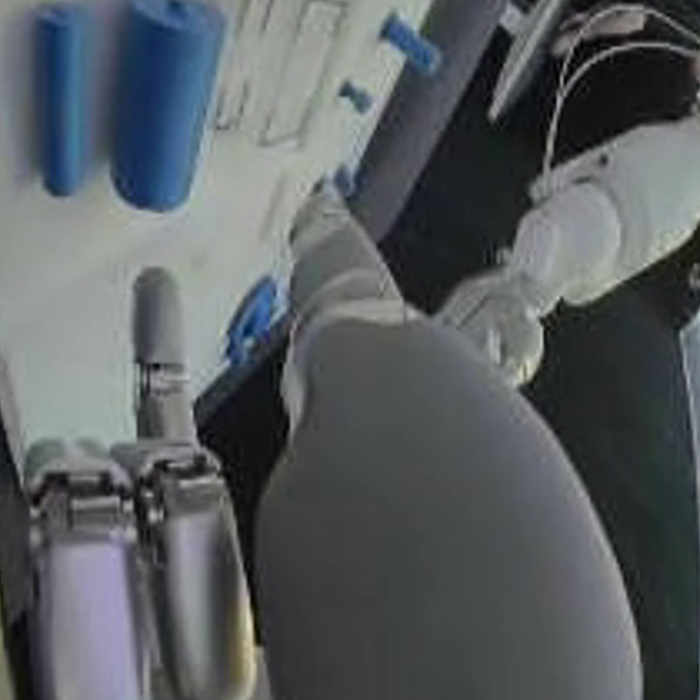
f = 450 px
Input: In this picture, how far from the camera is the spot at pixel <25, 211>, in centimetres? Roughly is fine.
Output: 13cm.
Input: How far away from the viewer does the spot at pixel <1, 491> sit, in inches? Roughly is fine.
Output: 8in.
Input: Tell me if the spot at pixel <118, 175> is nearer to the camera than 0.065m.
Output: No.
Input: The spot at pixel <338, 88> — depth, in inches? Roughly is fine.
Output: 12in.
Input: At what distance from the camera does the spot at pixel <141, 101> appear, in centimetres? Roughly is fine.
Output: 13cm.
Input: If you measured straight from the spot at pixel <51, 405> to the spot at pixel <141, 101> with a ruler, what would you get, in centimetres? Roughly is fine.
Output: 15cm.
